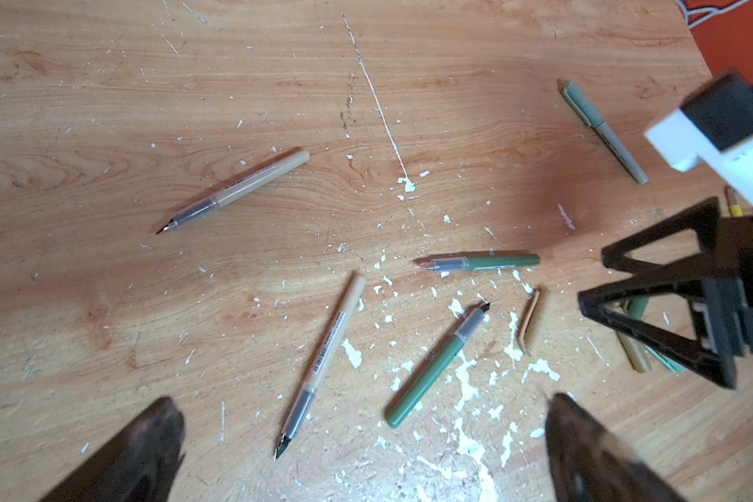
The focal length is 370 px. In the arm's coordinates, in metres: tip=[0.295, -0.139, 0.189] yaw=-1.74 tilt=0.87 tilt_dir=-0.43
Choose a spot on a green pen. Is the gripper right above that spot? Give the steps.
Green pen: pixel (426, 376)
Where the gripper would land: (276, 380)
Offset right in the picture ≈ 0.109 m
Offset up in the picture ≈ 0.001 m
Picture right, in the arm's axes = (cos(yaw), sin(yaw)) = (cos(-1.74), sin(-1.74)) = (-0.168, -0.986)
Picture up, in the arm's axes = (-sin(yaw), cos(yaw)) = (0.986, -0.168)
Move = offset right · picture right + offset up · picture up = 0.109 · (-0.168, -0.986) + 0.001 · (0.986, -0.168) = (-0.017, -0.108) m
Target = tip + move = (0.295, -0.139) + (-0.017, -0.108) = (0.278, -0.247) m
Length of the move = √((-0.017)² + (-0.108)²) = 0.109 m
Lined up (within 0.02 m)? 0.109 ≥ 0.02, so no
